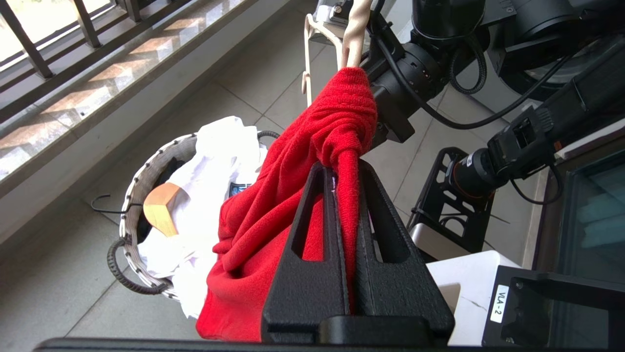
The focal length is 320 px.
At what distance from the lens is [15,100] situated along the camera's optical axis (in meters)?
0.67

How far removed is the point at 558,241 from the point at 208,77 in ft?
5.21

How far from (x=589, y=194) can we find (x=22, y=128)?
206.2 cm

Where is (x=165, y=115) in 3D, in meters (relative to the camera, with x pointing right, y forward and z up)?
(-0.505, 1.076, 0.225)

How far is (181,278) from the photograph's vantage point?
24.97 inches

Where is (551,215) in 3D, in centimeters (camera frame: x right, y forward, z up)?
(106.6, 140.9, -15.3)

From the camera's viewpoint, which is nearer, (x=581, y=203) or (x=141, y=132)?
(x=141, y=132)

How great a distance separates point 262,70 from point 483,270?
1.18m

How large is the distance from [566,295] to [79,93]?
3.440ft

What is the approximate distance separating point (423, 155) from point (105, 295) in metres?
1.24

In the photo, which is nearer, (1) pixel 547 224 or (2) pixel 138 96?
(2) pixel 138 96

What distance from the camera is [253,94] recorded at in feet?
4.12

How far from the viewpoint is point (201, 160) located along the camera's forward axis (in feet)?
2.42

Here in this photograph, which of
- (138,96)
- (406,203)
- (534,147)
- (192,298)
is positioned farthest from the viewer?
(406,203)

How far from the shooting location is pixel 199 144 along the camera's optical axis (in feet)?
2.48

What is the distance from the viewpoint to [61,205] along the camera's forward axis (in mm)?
872

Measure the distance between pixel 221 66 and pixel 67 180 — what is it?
671 mm

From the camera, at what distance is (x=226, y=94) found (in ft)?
3.99

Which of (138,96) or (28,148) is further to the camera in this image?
(138,96)

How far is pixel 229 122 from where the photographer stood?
0.76 m

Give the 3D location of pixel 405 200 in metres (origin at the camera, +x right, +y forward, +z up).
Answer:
(0.370, 1.272, -0.076)

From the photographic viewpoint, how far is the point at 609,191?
1.38 meters

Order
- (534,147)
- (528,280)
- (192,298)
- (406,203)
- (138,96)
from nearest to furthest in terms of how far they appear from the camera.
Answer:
(528,280) → (534,147) → (192,298) → (138,96) → (406,203)
